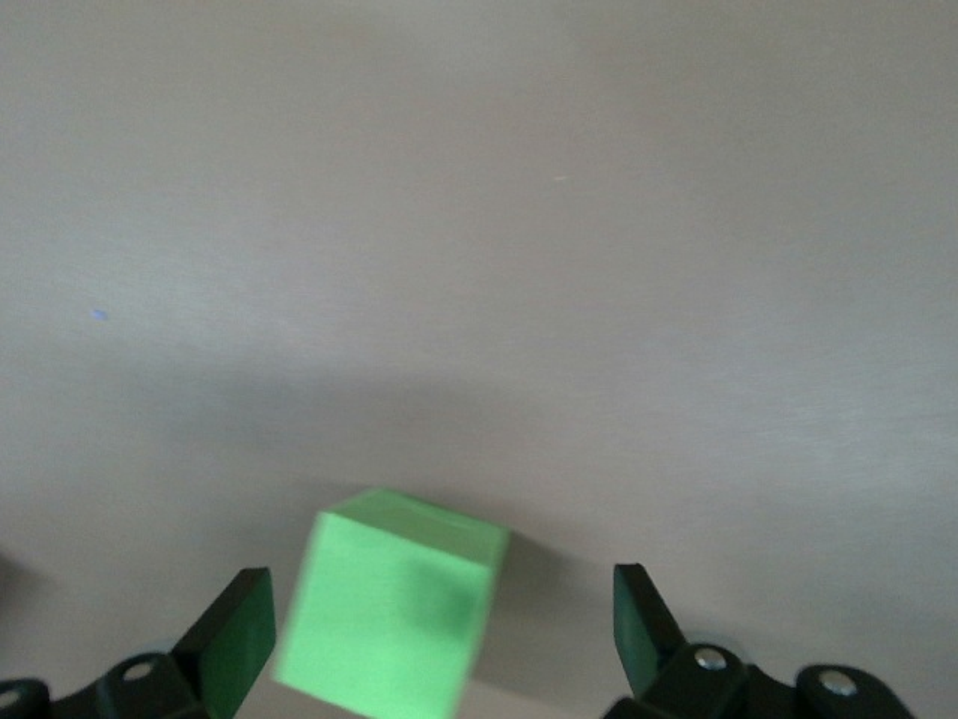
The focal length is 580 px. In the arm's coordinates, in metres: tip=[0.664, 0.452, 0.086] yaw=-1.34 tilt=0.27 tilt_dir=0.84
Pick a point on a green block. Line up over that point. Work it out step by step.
Green block: at (397, 575)
Going straight down, the gripper lands at: (468, 543)
Offset right in the picture ≈ -0.021 m
Offset up in the picture ≈ -0.008 m
Picture right, in the arm's axes = (cos(yaw), sin(yaw)) = (cos(-1.34), sin(-1.34)) = (0.229, -0.973)
Picture up, in the arm's axes = (-sin(yaw), cos(yaw)) = (0.973, 0.229)
Move = offset right × picture right + offset up × picture up = -0.021 × (0.229, -0.973) + (-0.008) × (0.973, 0.229) = (-0.013, 0.019) m
Target = tip + move = (0.664, 0.452) + (-0.013, 0.019) = (0.651, 0.471) m
Distance to move = √((-0.013)² + 0.019²) = 0.023 m
Lined up already (within 0.02 m)? 0.023 ≥ 0.02, so no
